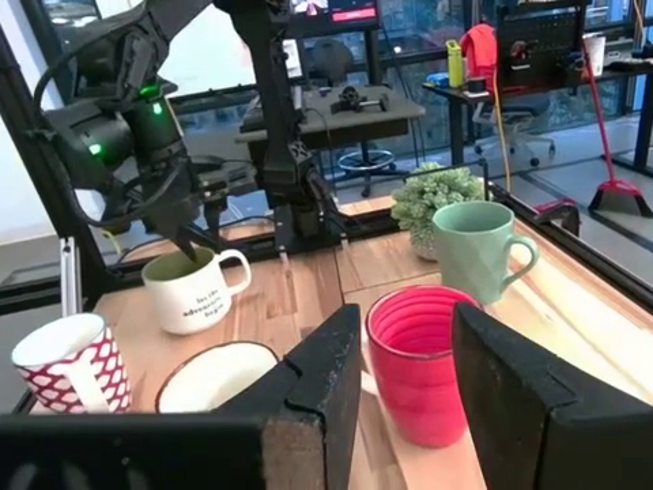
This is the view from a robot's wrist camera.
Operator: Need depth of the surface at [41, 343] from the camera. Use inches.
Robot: 18.8 in
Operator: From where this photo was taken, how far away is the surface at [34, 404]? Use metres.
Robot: 0.545 m
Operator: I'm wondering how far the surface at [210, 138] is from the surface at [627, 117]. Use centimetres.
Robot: 400.8 cm
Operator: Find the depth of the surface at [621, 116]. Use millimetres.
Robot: 3732 mm
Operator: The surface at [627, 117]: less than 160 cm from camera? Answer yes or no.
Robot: no
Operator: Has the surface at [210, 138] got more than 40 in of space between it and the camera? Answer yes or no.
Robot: yes
